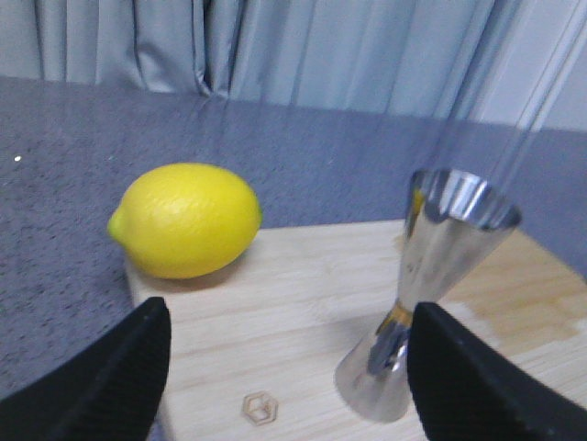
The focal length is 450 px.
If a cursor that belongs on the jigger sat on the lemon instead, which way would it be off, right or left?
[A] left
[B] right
A
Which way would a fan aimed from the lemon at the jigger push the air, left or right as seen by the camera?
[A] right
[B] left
A
